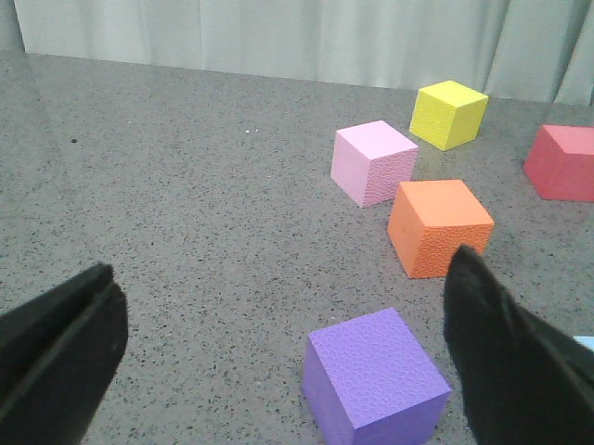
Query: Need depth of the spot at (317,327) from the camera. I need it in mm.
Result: 345 mm.
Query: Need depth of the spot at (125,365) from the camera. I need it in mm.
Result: 312 mm.
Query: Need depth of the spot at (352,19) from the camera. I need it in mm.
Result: 671 mm.
